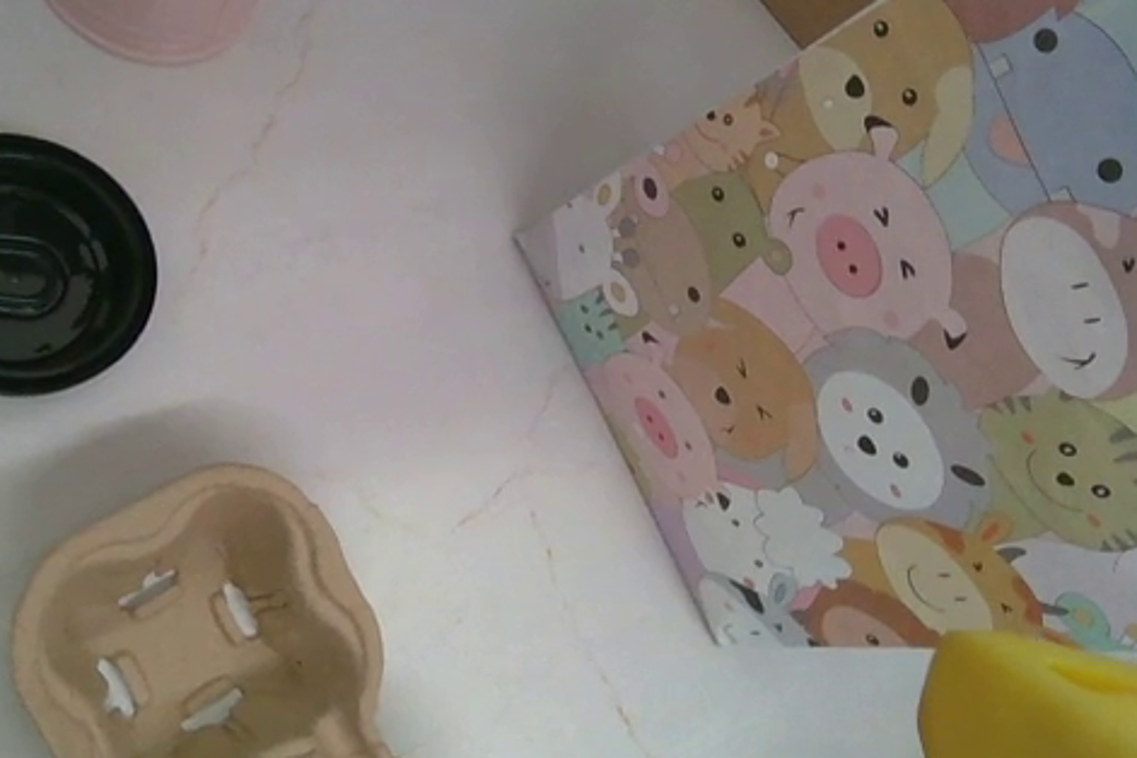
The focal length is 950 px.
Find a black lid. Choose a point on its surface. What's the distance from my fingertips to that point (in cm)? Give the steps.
Where the fingertips would meet: pixel (444, 685), depth ≈ 9.4 cm
Black lid: pixel (10, 254), depth ≈ 32.4 cm
Forward = object depth − fingertip depth = 32.4 − 9.4 = 23.0 cm
Right of the fingertips ≈ -14.5 cm
Down from the fingertips ≈ -6.1 cm
Straight-line distance = √(forward² + right² + down²) = √(23.0² + (-14.5)² + (-6.1)²) = 27.9 cm
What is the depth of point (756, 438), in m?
0.345
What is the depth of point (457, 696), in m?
0.365
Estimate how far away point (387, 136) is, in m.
0.419
